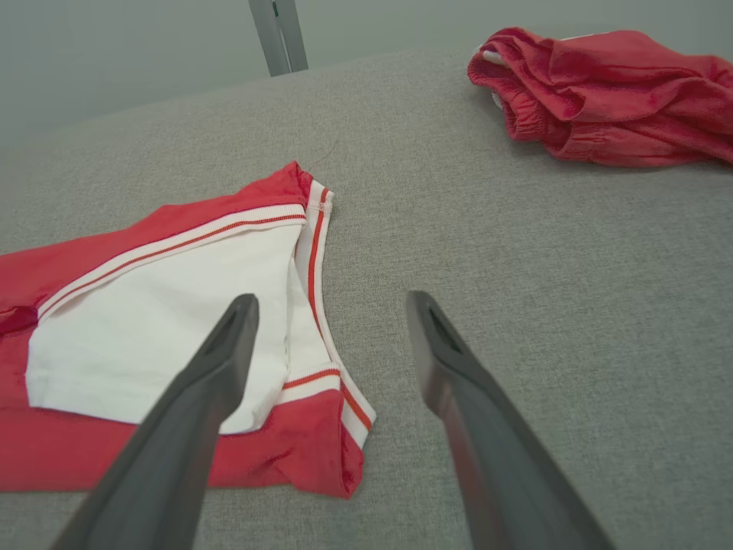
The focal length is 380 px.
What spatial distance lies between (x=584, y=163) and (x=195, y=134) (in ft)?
1.019

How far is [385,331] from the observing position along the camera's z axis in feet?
0.647

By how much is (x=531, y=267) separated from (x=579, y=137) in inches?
3.32

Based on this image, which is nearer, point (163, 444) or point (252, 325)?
point (163, 444)

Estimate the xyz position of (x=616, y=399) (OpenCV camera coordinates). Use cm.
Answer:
(10.7, 5.3, 17.4)

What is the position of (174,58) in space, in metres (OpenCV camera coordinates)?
(-0.343, -0.392, 0.631)

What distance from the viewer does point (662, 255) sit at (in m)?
0.212

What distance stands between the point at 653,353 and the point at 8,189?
503mm

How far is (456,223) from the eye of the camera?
0.233 m

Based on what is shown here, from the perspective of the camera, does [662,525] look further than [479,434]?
Yes

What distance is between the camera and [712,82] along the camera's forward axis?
0.213m

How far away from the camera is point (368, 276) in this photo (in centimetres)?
21.6

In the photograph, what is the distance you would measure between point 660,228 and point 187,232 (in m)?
0.267

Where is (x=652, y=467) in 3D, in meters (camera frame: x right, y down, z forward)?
(0.113, 0.076, 0.160)

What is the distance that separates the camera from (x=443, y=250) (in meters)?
0.222

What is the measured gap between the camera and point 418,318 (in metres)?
0.096

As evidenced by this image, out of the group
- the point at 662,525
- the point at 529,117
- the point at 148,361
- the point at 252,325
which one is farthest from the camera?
the point at 529,117

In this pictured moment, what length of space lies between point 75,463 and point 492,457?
0.643ft

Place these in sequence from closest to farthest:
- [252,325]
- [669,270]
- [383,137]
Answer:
[252,325] → [669,270] → [383,137]

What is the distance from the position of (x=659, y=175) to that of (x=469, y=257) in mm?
134

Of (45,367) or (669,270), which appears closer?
(45,367)

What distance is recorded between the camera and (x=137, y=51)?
24.13 inches

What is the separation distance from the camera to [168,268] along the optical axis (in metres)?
0.199
